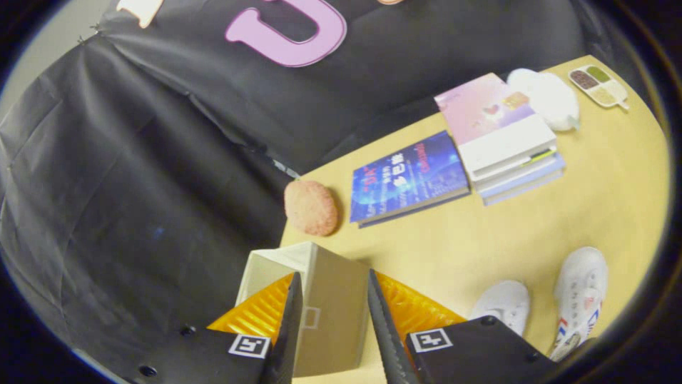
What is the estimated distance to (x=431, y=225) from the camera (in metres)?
0.405

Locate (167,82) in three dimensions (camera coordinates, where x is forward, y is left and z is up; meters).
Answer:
(0.620, 0.672, 0.483)

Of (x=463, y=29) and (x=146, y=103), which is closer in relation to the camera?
(x=463, y=29)

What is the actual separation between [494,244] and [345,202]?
397 mm

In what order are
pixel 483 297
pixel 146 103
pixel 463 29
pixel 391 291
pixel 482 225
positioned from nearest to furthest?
1. pixel 391 291
2. pixel 483 297
3. pixel 482 225
4. pixel 463 29
5. pixel 146 103

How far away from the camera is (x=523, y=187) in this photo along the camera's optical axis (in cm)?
29.7

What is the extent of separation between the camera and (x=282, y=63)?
1.884ft

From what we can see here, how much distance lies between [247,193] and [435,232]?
69.2 centimetres

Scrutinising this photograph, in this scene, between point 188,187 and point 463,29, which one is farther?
point 188,187

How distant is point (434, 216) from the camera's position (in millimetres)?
408

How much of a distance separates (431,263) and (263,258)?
1.111 feet

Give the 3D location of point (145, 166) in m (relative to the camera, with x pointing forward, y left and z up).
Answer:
(0.566, 0.643, 0.091)

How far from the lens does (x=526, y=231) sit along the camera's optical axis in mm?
271

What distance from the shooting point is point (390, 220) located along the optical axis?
47.7 centimetres

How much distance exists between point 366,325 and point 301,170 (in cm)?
75.5

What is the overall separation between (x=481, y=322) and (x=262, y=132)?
0.890 metres

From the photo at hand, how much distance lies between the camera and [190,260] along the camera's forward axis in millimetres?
615

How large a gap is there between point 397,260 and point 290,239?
41.7cm

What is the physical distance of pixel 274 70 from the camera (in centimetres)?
59.9

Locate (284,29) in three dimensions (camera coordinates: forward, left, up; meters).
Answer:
(0.470, 0.148, 0.501)

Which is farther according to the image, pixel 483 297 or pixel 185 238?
pixel 185 238

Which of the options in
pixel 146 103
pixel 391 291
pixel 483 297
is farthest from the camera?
pixel 146 103

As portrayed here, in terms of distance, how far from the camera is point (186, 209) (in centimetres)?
65.2
